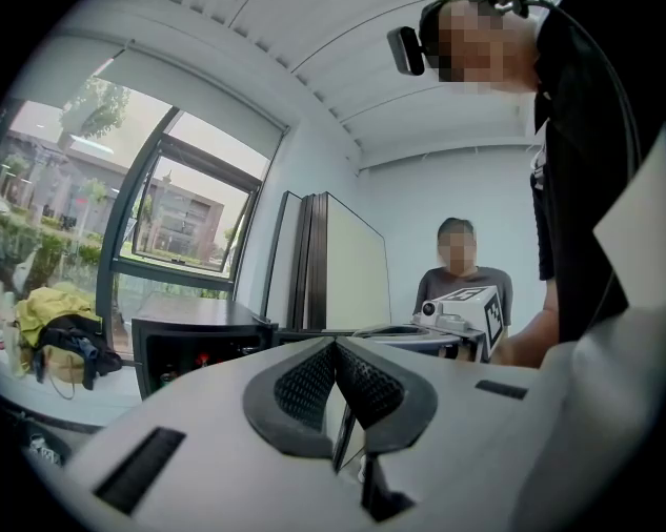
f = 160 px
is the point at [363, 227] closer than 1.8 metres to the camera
yes
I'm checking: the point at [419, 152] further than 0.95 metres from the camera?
yes
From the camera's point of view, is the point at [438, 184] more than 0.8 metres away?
yes
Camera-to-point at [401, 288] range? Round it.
Approximately 1.5 metres.
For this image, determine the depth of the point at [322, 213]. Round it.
It's about 1.0 metres away.
